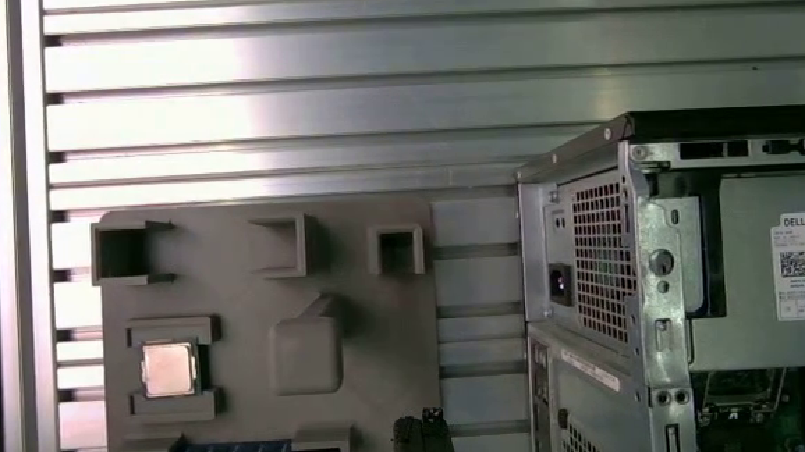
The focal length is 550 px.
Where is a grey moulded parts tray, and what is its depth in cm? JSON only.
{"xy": [272, 337], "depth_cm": 22.3}
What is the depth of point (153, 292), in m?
0.360
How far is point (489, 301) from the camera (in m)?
0.370
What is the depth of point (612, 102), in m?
0.377
